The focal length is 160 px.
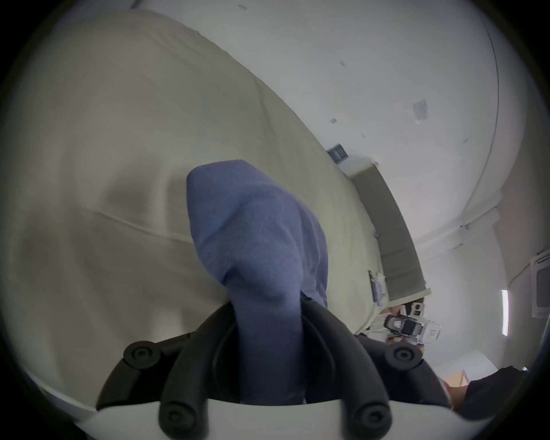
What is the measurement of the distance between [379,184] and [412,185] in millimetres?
938

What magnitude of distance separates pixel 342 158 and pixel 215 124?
1357 millimetres

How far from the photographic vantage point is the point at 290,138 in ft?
1.58

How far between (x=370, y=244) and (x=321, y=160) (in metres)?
0.62

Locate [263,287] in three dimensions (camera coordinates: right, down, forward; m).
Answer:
(-0.006, 0.032, 0.074)

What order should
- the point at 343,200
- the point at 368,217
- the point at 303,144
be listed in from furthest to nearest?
the point at 368,217 > the point at 343,200 > the point at 303,144

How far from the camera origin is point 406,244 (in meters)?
0.89

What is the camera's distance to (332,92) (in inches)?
32.04

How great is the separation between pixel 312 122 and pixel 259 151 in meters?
0.98

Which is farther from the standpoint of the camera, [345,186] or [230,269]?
[345,186]

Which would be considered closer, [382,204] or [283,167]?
[283,167]

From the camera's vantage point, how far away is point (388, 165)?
1.34 meters

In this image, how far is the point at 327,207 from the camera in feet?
1.55

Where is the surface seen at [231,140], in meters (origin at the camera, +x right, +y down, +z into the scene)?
(-0.069, -0.126, 0.229)

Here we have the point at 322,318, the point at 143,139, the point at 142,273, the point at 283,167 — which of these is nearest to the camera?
the point at 322,318

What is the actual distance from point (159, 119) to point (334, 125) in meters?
1.22

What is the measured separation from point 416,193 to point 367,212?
4.492 feet

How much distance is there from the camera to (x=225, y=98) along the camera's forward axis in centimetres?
26.7

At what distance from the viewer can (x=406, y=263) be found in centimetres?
85.0

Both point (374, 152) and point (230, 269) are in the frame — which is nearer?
point (230, 269)

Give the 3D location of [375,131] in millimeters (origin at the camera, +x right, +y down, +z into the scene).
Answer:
(824, -732, 1045)

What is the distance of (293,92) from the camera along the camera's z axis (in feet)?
2.71

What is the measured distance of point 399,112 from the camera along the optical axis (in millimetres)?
847
